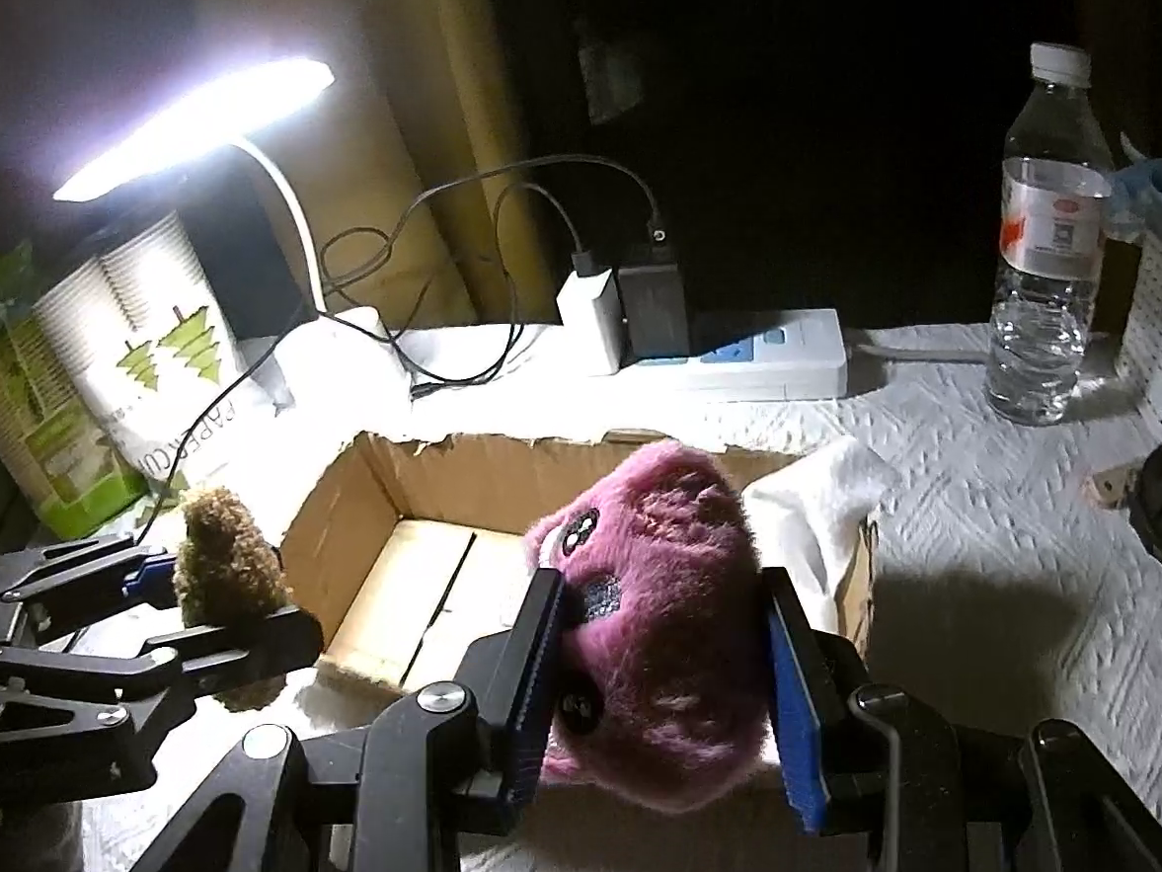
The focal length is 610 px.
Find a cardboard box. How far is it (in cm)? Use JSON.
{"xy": [401, 546], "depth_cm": 32.4}
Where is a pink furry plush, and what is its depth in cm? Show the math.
Position in the image: (654, 555)
Endpoints: (566, 634), (759, 620)
Apparent size = √((759 - 566)² + (634 - 620)²) = 194 px
Real size ≈ 3.6 cm
Distance = focal length · real size / apparent size = 610 · 3.6 / 194 = 11.3 cm
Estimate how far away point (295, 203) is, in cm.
33.7
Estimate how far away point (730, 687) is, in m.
0.100
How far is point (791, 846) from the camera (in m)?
0.186
